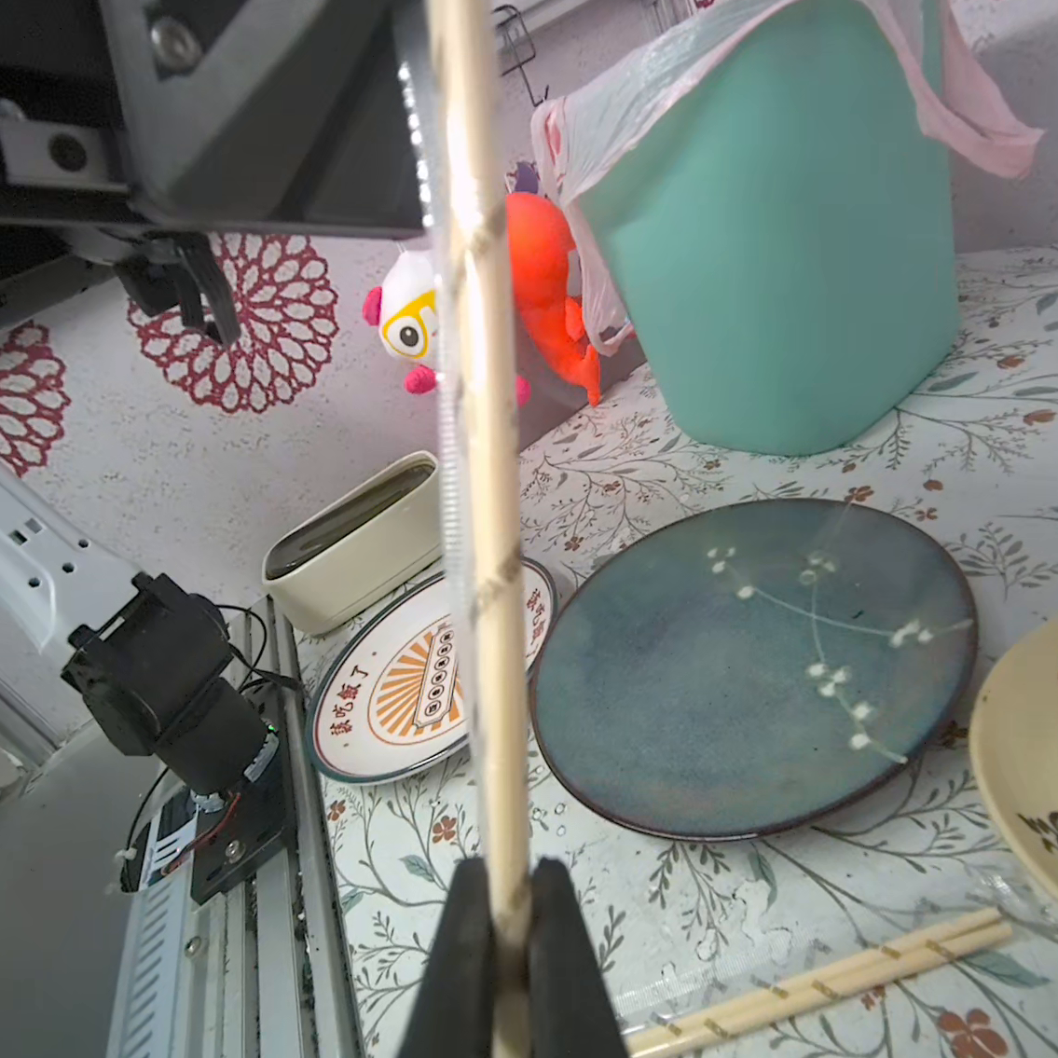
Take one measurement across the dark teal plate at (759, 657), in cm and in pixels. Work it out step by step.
Physical size: about 20.6 cm
Edges: (550, 765), (956, 567)
Size in the image = sqrt((956 - 550)^2 + (765 - 567)^2) = 452 px
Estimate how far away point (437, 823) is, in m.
0.348
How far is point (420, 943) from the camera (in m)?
0.295
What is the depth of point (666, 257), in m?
0.419
